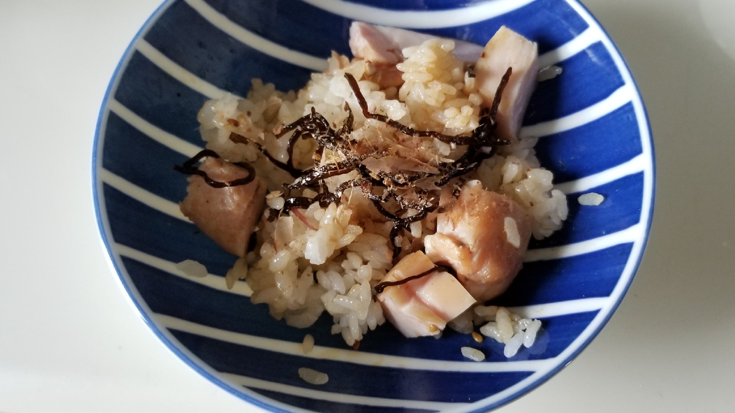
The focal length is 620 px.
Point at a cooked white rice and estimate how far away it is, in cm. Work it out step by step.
Pixel: (351, 227)
Endpoints: (228, 274), (534, 139)
Apparent span = √((534 - 228)² + (274 - 139)²) = 334 px
Real span ≈ 8.7 cm
Depth = focal length · real span / apparent span = 620 · 8.7 / 334 = 16.1 cm
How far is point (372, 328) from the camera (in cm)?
15.6
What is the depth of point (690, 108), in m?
0.179
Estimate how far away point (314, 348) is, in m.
0.154
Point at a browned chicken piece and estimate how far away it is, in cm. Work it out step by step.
Pixel: (481, 241)
Endpoints: (478, 180), (484, 301)
Apparent span = √((484 - 478)² + (301 - 180)²) = 121 px
Real span ≈ 2.9 cm
Depth = focal length · real span / apparent span = 620 · 2.9 / 121 = 14.9 cm
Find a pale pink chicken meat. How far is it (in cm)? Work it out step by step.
Pixel: (392, 47)
Endpoints: (350, 47), (481, 52)
Apparent span = √((481 - 350)² + (52 - 47)²) = 131 px
Real span ≈ 3.7 cm
Depth = focal length · real span / apparent span = 620 · 3.7 / 131 = 17.5 cm
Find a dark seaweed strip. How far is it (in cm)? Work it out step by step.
Pixel: (210, 181)
Endpoints: (174, 165), (254, 178)
Apparent span = √((254 - 174)² + (178 - 165)²) = 81 px
Real span ≈ 2.1 cm
Depth = focal length · real span / apparent span = 620 · 2.1 / 81 = 16.1 cm
